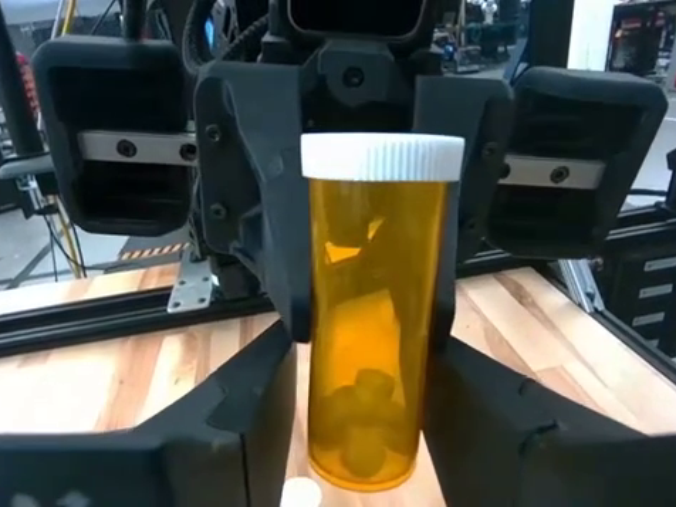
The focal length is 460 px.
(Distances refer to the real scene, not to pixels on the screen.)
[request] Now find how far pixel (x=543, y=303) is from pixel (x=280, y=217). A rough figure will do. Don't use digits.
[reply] four hundred seventy-six millimetres
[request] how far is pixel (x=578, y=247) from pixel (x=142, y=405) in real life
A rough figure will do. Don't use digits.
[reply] three hundred ninety-three millimetres
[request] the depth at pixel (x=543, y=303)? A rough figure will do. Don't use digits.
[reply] five hundred eight millimetres
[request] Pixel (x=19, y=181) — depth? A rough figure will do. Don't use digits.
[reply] seven hundred eighty-five millimetres
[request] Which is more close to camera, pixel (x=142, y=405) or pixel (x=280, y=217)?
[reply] pixel (x=280, y=217)
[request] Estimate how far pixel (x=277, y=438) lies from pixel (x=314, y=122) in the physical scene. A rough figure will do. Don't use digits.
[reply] ninety-eight millimetres
